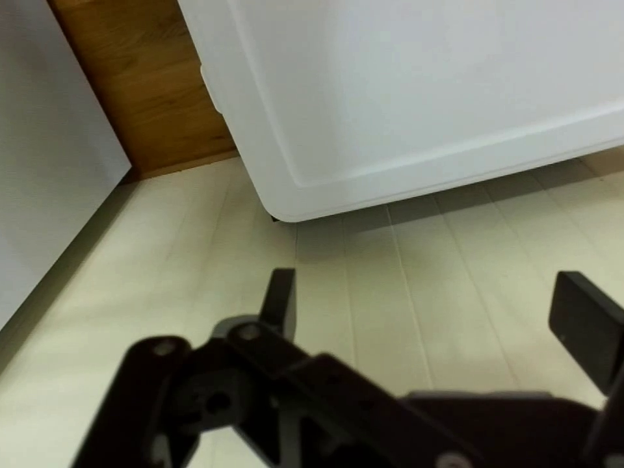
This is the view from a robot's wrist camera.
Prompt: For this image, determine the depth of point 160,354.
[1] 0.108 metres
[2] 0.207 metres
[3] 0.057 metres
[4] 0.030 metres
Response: [1] 0.108 metres

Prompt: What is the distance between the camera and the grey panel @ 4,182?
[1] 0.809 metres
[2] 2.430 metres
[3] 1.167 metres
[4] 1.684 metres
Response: [1] 0.809 metres

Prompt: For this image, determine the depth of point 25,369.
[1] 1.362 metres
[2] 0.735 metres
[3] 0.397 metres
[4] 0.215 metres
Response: [2] 0.735 metres

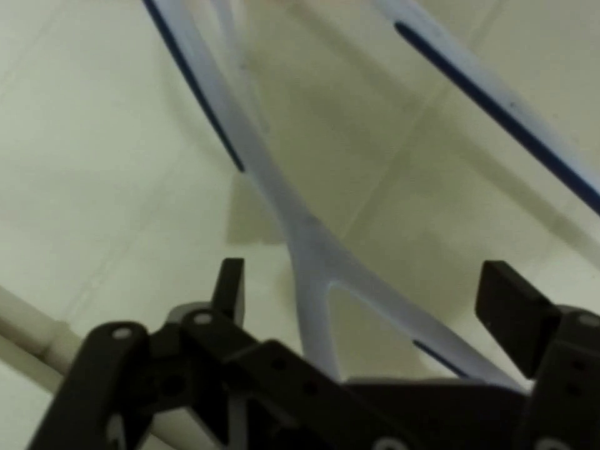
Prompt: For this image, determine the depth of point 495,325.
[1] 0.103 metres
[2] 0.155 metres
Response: [2] 0.155 metres

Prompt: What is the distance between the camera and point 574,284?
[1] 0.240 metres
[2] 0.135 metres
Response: [1] 0.240 metres

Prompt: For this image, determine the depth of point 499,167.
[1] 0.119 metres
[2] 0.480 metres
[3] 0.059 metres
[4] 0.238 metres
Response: [4] 0.238 metres

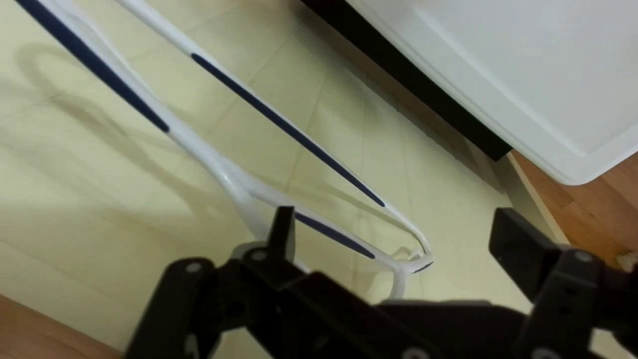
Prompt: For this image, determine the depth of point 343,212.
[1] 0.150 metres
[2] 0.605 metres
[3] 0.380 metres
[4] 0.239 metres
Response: [3] 0.380 metres

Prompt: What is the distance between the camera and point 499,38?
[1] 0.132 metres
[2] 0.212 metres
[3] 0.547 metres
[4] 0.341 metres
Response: [3] 0.547 metres

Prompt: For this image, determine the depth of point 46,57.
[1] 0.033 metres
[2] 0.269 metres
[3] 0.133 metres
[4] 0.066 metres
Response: [2] 0.269 metres

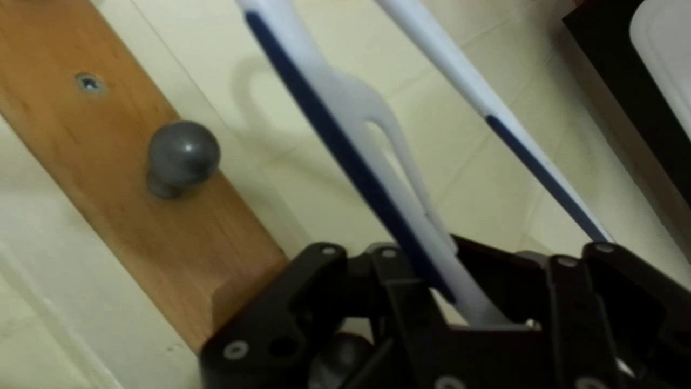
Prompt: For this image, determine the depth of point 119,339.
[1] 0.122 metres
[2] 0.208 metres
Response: [1] 0.122 metres

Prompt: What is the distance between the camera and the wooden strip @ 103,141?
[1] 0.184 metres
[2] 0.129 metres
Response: [2] 0.129 metres

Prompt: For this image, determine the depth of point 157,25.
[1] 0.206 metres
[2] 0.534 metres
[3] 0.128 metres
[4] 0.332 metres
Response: [1] 0.206 metres

